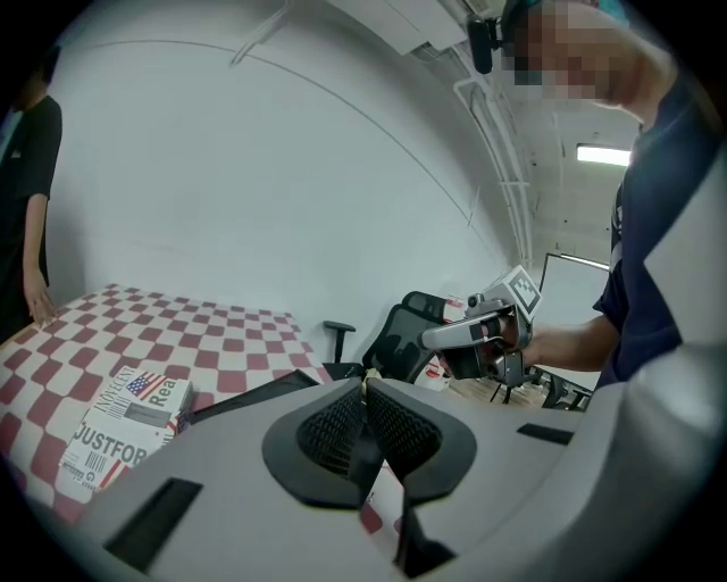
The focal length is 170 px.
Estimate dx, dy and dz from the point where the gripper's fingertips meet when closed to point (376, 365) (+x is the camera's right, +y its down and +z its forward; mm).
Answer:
(86, 473, 1056)

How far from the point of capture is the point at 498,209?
225.9cm

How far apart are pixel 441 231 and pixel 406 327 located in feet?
3.30

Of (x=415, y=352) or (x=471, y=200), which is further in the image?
(x=471, y=200)

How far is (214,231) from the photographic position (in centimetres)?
62.2

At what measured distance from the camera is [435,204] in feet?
4.55

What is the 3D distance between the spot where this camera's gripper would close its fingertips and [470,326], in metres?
0.15

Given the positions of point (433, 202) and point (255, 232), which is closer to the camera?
point (255, 232)

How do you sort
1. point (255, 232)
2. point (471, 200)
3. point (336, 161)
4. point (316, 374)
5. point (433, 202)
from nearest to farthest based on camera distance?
point (316, 374) < point (255, 232) < point (336, 161) < point (433, 202) < point (471, 200)

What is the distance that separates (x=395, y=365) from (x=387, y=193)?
117.8 cm

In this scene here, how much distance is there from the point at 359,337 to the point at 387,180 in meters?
1.16

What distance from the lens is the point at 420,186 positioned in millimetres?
1242

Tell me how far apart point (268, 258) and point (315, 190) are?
44.5cm

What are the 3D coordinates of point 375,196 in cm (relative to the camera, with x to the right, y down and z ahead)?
(7.9, -63.4, 104.5)

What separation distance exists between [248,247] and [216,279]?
222mm

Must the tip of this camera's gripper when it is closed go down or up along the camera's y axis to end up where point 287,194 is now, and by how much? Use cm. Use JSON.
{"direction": "up", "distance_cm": 55.2}

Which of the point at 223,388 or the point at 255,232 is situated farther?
the point at 255,232

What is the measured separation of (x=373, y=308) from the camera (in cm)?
127.9

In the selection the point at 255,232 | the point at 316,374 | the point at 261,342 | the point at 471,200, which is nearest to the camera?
the point at 316,374

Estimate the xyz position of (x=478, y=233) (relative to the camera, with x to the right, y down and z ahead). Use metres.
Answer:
(1.556, -0.788, 1.996)

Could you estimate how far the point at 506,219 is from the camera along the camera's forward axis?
8.487ft

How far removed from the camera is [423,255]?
1.45m

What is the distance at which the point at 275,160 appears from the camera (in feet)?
2.24

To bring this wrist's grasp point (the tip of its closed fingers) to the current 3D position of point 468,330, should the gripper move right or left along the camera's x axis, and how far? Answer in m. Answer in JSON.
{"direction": "right", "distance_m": 0.122}

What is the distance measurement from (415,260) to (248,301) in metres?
1.25

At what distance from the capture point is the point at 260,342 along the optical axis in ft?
1.79

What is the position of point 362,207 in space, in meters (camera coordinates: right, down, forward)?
(-0.003, -0.536, 1.021)
